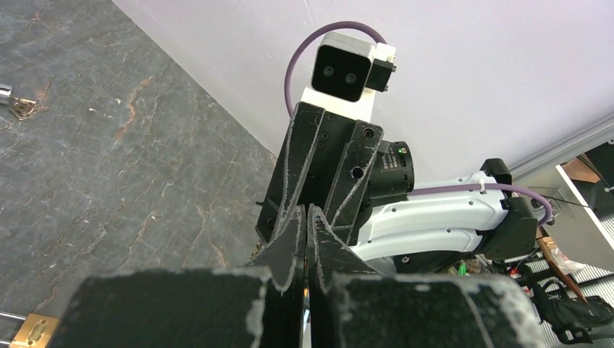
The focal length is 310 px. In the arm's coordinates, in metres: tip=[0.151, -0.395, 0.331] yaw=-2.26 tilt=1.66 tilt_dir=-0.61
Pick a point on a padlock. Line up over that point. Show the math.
Padlock: pixel (39, 325)
Spot straight below the gripper: below the picture
Gap right in the picture ~ -0.069 m
Gap up in the picture ~ 0.019 m
Picture right, in the arm's axes = (cos(yaw), sin(yaw)) = (cos(-2.26), sin(-2.26)) = (-0.636, -0.772)
Picture up, in the arm's axes = (-sin(yaw), cos(yaw)) = (0.772, -0.636)
Move = gap right * picture right + gap up * picture up = -0.069 * (-0.636, -0.772) + 0.019 * (0.772, -0.636) = (0.059, 0.041) m
Target = tip + move = (0.151, -0.395) + (0.059, 0.041) = (0.210, -0.354) m
Distance to move = sqrt(0.059**2 + 0.041**2) = 0.072 m
Lined up before moving (within 0.02 m)? 0.072 >= 0.02, so no
